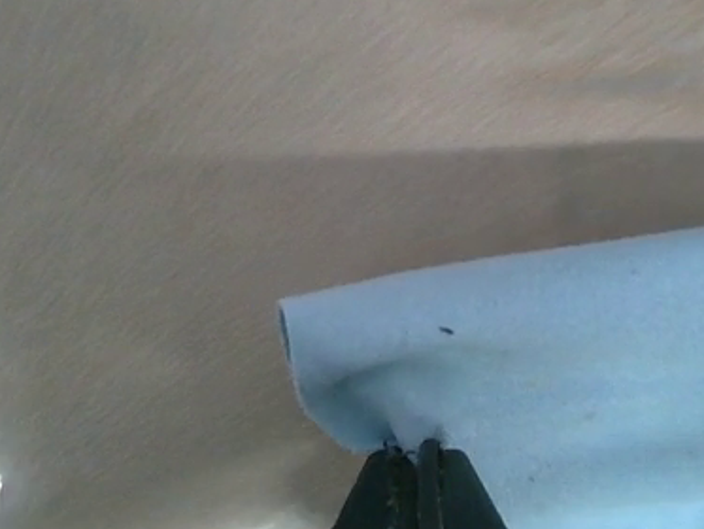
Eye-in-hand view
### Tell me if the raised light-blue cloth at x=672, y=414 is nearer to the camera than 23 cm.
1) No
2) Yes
2

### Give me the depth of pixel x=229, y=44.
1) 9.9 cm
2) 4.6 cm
1

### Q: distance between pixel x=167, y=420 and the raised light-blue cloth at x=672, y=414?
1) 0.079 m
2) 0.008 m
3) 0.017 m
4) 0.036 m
1

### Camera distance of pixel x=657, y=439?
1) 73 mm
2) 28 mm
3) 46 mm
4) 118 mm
4

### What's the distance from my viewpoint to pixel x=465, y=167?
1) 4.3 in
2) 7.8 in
1

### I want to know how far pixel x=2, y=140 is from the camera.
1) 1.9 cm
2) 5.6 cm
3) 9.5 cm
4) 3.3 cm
3

